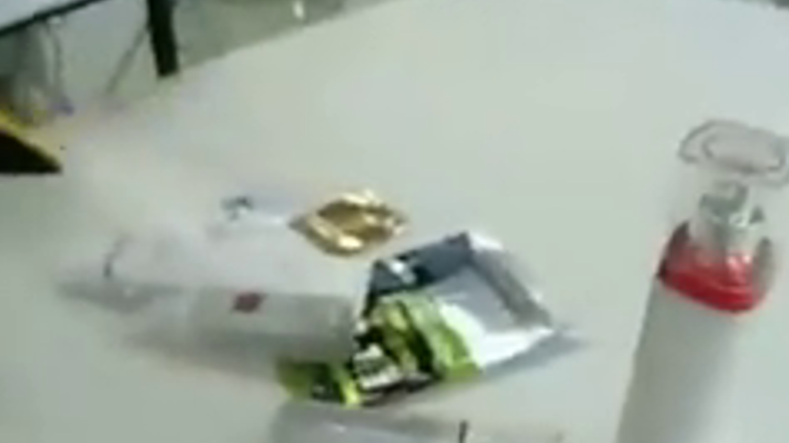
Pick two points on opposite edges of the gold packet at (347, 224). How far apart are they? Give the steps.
Physical size ≈ 6.5 cm
Opposite edges: (311, 239), (395, 206)
Apparent size = √((395 - 311)² + (239 - 206)²) = 90 px
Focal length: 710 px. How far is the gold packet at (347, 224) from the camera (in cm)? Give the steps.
Depth = focal length · physical size / apparent size = 710 · 6.5 / 90 = 51.3 cm
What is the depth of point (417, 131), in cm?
61.8
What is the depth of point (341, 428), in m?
0.283
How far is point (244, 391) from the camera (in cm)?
34.4
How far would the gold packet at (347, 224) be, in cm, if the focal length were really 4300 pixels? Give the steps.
Depth = focal length · physical size / apparent size = 4300 · 6.5 / 90 = 310.6 cm
